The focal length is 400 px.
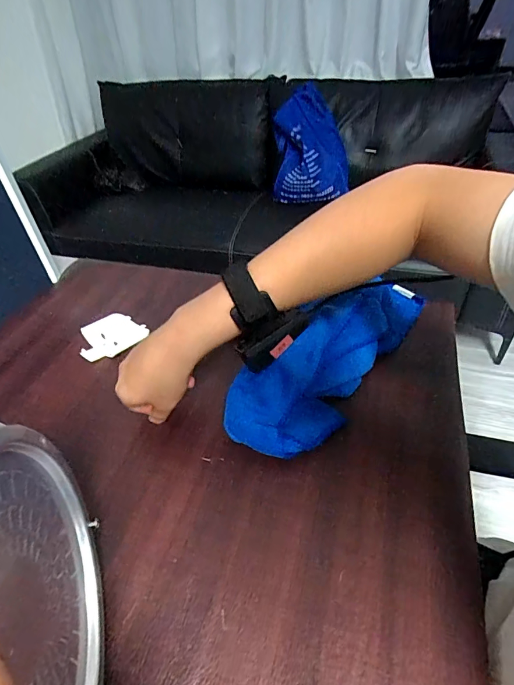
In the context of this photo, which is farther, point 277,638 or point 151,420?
point 151,420

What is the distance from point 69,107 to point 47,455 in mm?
2289

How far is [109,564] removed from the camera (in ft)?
1.048

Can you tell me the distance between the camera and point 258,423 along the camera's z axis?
0.370 metres

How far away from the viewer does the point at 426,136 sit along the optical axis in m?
1.588

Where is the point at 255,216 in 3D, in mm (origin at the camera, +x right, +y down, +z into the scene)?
(-7, -572, 1805)

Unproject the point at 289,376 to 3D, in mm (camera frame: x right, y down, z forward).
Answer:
(33, 35, 408)

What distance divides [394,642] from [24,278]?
62.7cm

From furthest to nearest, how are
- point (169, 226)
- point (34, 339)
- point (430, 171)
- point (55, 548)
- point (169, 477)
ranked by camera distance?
point (169, 226) > point (34, 339) > point (169, 477) > point (430, 171) > point (55, 548)

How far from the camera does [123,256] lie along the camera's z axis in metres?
1.701

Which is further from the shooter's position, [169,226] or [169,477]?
[169,226]

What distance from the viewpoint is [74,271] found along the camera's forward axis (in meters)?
0.638

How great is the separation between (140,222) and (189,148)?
53.9cm

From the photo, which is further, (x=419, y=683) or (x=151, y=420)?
(x=151, y=420)

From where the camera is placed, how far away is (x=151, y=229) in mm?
2057

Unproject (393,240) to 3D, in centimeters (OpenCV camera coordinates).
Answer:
(10.9, -8.1, 31.6)

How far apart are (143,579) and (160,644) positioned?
0.046m

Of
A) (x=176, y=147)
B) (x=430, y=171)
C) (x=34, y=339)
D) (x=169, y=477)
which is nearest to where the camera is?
(x=430, y=171)

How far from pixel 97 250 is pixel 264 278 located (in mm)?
1574

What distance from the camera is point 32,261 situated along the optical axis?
602 millimetres

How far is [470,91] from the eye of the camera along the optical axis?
145.3 cm

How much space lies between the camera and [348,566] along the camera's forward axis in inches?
11.97

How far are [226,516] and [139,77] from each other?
2.171m
